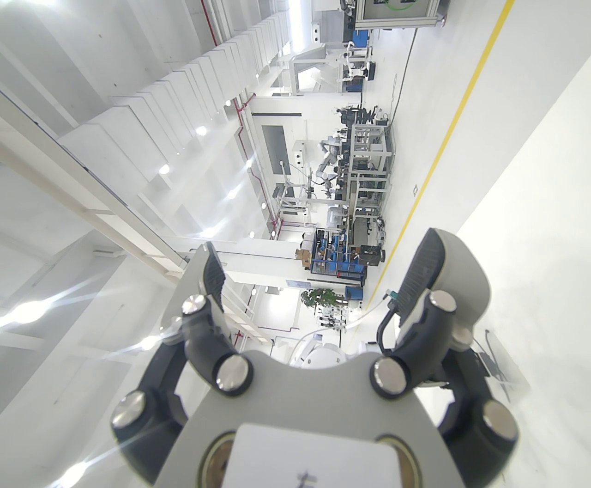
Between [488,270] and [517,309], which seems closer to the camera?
[517,309]

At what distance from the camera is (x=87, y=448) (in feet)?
14.151

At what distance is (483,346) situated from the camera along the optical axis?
0.355 m

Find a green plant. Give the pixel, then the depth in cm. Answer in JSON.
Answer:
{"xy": [317, 296], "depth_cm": 605.3}

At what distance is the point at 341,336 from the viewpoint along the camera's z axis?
756.8 cm

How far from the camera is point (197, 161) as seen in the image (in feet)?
17.866

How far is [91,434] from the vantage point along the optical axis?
4.395 m

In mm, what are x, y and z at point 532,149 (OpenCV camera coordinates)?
(305, -110, 285)

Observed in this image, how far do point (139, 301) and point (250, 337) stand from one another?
467.2cm

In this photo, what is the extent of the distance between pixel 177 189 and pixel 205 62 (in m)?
3.102

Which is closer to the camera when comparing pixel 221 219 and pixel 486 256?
pixel 486 256

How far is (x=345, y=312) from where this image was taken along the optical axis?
21.162ft

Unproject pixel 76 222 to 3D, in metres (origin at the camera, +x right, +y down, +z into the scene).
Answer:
(-4.683, -0.124, 4.057)

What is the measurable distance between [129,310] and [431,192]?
688.0 centimetres

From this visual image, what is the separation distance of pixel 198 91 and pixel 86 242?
14.290 ft

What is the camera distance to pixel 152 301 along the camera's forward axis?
17.922ft

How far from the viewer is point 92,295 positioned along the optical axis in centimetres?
455.9

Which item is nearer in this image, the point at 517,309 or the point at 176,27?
the point at 517,309
